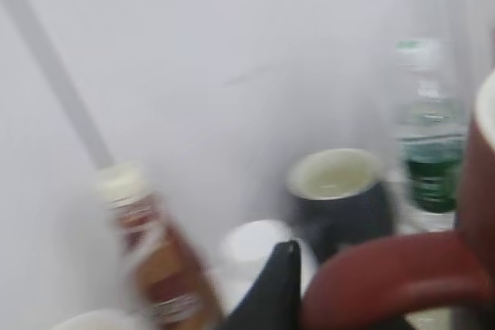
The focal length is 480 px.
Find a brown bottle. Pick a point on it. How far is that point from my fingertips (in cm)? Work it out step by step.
Where the fingertips would meet: pixel (310, 275), depth ~ 12.0 cm
Brown bottle: pixel (166, 271), depth ~ 34.9 cm
Ahead = object depth - fingertip depth = 34.9 - 12.0 = 22.9 cm
Right of the fingertips ~ -10.0 cm
Down from the fingertips ~ 5.7 cm
Total distance = sqrt(ahead**2 + right**2 + down**2) = sqrt(22.9**2 + (-10.0)**2 + 5.7**2) = 25.6 cm
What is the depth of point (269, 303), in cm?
8.7
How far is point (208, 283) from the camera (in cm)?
37.5
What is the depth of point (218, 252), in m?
0.475
